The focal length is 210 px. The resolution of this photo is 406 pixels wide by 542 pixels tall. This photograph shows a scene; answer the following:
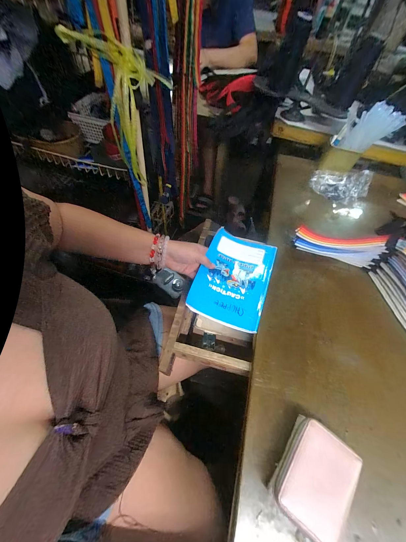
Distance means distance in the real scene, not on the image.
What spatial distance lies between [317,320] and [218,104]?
0.870 m

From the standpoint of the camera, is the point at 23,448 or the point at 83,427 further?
the point at 83,427

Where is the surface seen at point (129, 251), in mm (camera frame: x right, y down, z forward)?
(-137, -37, 385)

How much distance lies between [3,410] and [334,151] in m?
0.876

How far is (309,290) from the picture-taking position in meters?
0.442

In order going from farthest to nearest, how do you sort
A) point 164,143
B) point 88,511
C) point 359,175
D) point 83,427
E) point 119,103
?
point 164,143
point 359,175
point 119,103
point 88,511
point 83,427

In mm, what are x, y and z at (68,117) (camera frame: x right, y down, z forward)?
(-439, -502, 673)

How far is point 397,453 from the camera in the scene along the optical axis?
0.311 meters

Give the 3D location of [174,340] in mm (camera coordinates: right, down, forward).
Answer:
(-55, 131, 391)

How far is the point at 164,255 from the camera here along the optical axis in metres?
0.388

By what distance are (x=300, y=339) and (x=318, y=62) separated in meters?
2.011

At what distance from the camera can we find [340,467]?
0.269m

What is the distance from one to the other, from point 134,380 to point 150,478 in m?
0.186

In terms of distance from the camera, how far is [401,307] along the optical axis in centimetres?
43.3

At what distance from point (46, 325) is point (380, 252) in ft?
1.957

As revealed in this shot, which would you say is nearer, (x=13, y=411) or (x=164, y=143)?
(x=13, y=411)

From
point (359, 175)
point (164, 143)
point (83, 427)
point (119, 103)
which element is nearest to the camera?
point (83, 427)

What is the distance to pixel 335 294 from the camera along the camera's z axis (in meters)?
0.442

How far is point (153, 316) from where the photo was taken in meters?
0.509

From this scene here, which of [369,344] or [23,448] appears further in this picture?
[369,344]

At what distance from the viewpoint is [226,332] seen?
1.588ft

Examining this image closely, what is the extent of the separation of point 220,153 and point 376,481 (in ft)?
3.974

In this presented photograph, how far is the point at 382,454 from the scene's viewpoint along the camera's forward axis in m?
0.310
